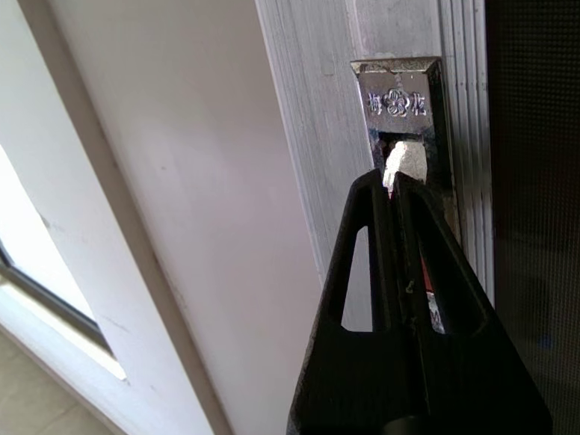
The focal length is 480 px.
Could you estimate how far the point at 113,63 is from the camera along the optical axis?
635 mm

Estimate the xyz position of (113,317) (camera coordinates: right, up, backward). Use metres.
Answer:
(-0.380, -0.218, -1.121)

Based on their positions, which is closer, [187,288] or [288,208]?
[288,208]

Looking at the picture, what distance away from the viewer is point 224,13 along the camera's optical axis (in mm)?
451

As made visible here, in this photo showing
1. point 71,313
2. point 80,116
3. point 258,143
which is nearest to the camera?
point 258,143

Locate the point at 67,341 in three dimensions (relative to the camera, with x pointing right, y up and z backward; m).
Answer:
(-0.697, -0.391, -1.643)

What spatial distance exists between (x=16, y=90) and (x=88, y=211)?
0.23 m

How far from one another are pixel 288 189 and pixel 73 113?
15.90 inches

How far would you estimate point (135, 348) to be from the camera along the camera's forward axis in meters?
1.13

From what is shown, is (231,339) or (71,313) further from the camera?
(71,313)

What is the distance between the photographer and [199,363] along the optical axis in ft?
3.29

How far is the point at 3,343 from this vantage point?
2589 mm

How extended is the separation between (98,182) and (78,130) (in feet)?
0.28

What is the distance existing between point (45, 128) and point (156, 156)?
0.824ft

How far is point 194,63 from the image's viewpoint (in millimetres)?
517

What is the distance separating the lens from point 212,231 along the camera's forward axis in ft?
2.23

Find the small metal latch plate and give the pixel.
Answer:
(400, 99)

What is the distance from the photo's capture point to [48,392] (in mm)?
2205
